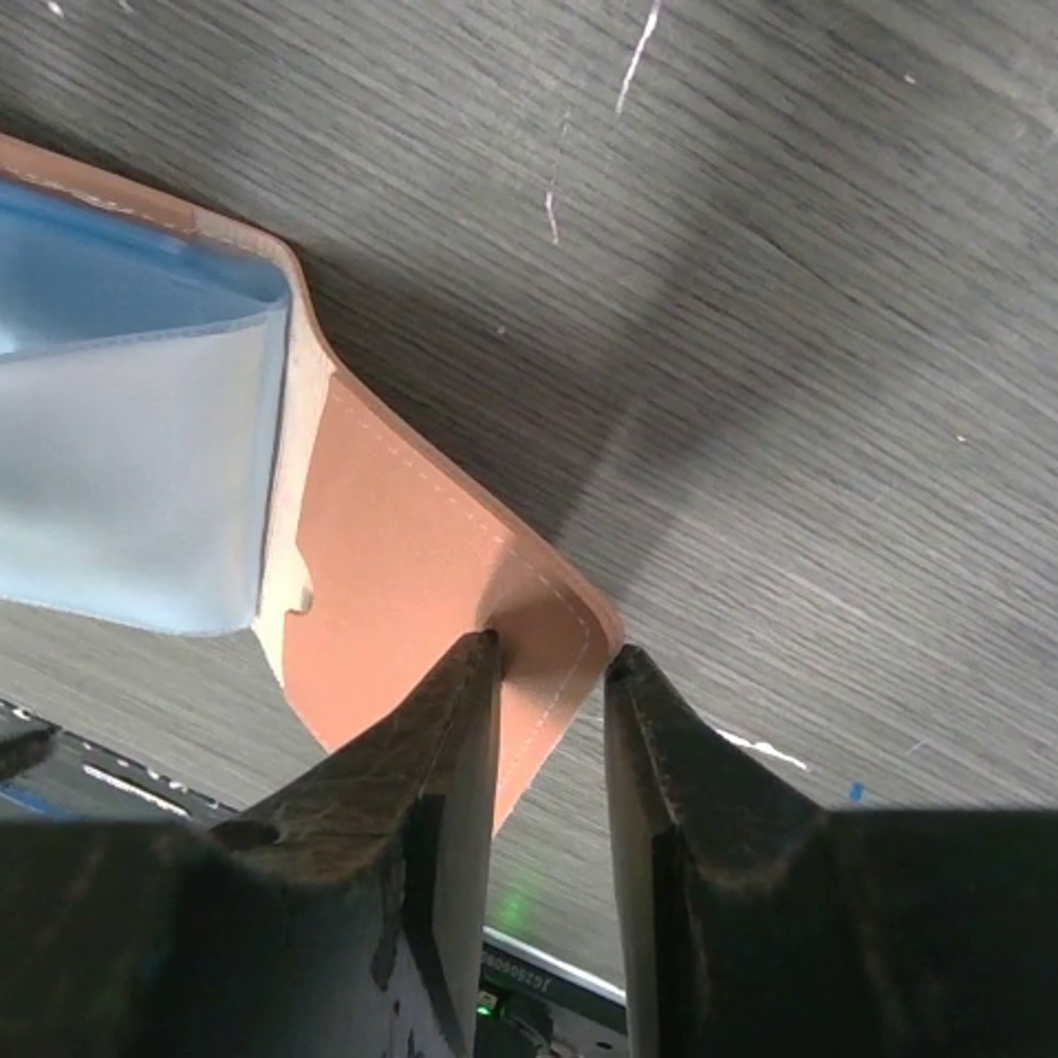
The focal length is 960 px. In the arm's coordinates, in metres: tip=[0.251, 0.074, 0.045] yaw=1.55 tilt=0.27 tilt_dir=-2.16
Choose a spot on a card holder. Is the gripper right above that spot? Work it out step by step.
Card holder: at (419, 552)
Spot straight below the gripper: (549, 656)
Error right in the picture ~ -0.022 m
Error up in the picture ~ 0.012 m
Picture right, in the arm's axes = (cos(yaw), sin(yaw)) = (cos(1.55), sin(1.55)) = (0.021, 1.000)
Picture up, in the arm's axes = (-sin(yaw), cos(yaw)) = (-1.000, 0.021)
Move = error right * picture right + error up * picture up = -0.022 * (0.021, 1.000) + 0.012 * (-1.000, 0.021) = (-0.012, -0.022) m
New position = tip + move = (0.251, 0.074) + (-0.012, -0.022) = (0.239, 0.052) m
Length of the move = sqrt((-0.012)**2 + (-0.022)**2) = 0.025 m
Lined up (within 0.02 m)? 0.025 >= 0.02, so no
